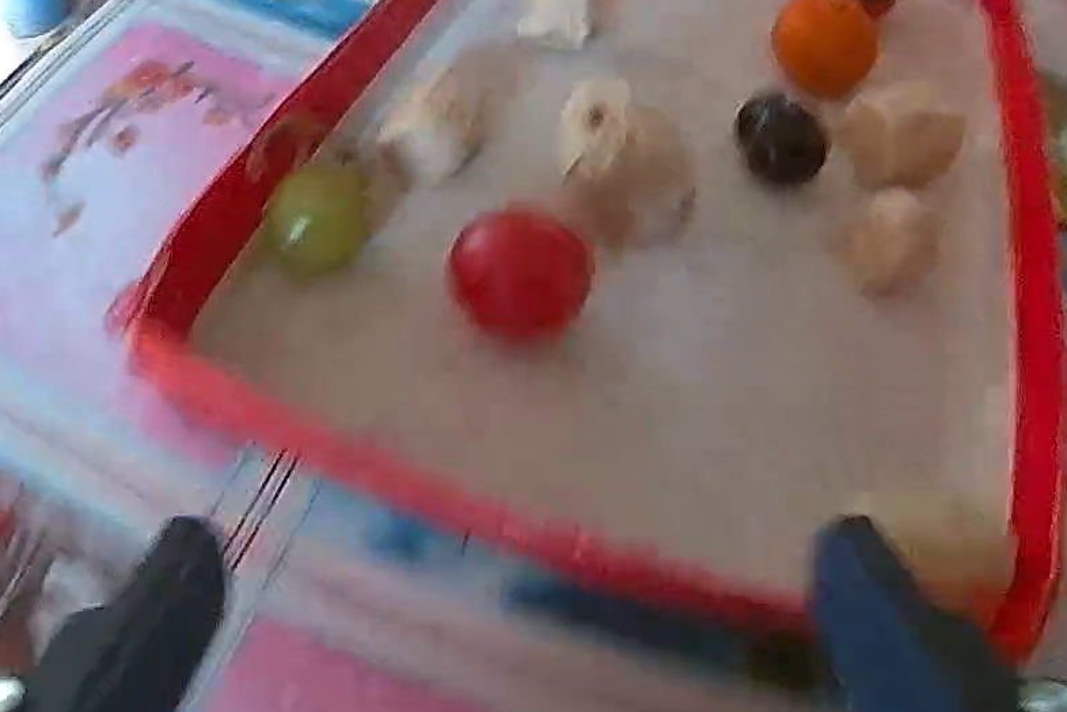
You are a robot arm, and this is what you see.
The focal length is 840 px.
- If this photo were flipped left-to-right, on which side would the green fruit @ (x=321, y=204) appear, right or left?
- Right
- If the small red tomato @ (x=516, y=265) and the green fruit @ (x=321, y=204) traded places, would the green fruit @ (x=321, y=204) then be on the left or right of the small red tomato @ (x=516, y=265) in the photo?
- Right
